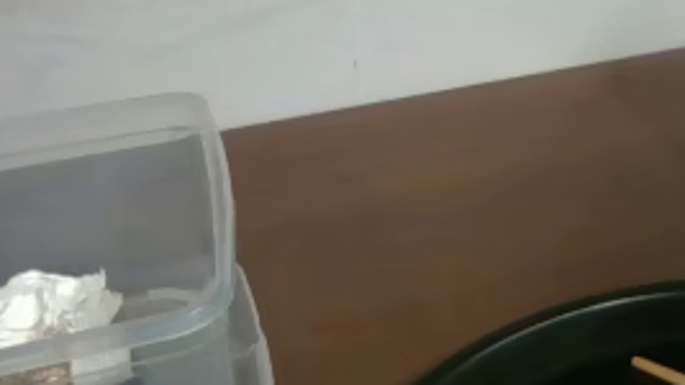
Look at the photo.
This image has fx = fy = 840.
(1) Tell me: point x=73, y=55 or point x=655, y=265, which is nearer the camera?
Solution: point x=655, y=265
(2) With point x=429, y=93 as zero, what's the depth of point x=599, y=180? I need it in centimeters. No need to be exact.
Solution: -15
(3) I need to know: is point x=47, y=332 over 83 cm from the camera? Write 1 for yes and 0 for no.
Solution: 0
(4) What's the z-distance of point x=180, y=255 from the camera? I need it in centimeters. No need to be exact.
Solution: 44
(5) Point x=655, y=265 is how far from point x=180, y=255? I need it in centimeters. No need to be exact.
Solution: 25
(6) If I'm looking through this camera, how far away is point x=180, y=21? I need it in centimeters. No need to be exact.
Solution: 59
